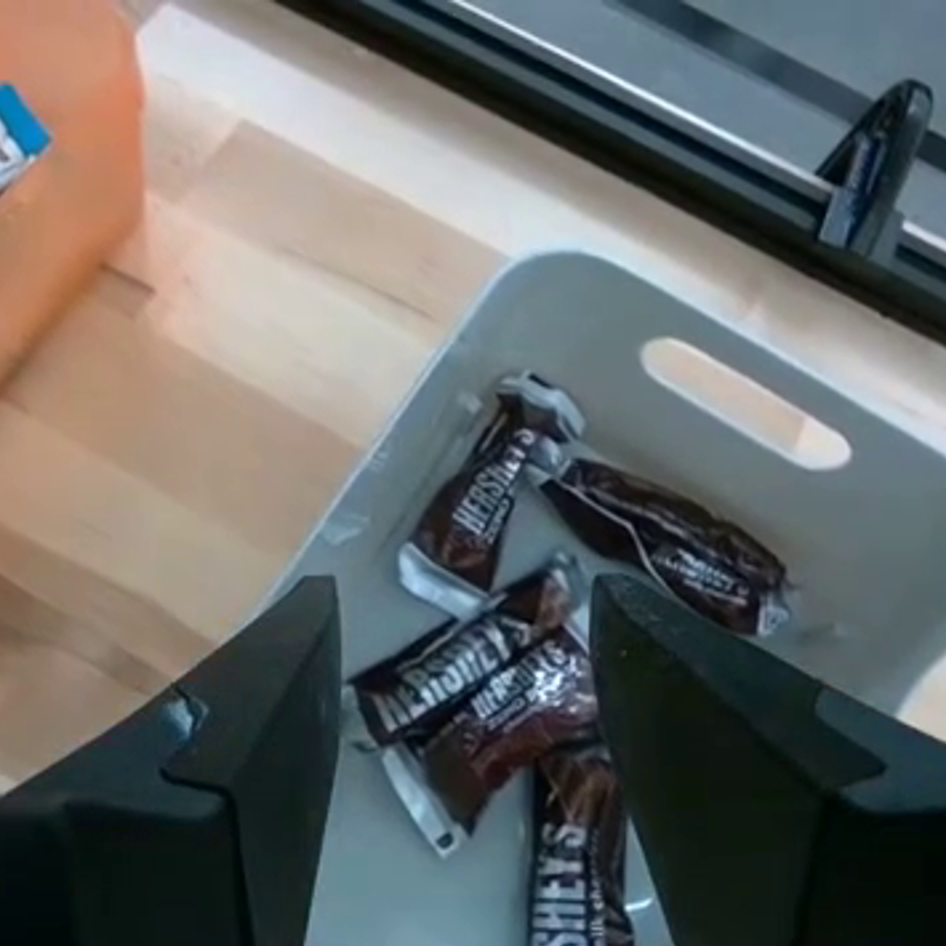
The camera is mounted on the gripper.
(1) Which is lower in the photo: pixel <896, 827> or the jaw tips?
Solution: Pixel <896, 827>.
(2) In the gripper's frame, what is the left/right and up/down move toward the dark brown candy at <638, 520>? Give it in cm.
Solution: Right: 5.5 cm / down: 4.4 cm.
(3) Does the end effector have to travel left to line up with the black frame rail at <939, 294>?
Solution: No.
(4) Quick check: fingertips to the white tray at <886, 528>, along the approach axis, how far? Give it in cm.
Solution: About 10.3 cm.
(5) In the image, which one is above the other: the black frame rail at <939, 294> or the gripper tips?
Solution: The black frame rail at <939, 294>.
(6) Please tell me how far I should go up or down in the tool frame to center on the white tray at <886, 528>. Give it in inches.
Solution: Down: 1.3 in.
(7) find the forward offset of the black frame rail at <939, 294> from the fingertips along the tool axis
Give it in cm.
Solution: About 19.4 cm.
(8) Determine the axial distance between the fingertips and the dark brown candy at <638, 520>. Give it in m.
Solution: About 0.131 m.
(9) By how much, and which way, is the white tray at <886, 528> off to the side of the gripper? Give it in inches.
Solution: Right: 4.3 in.
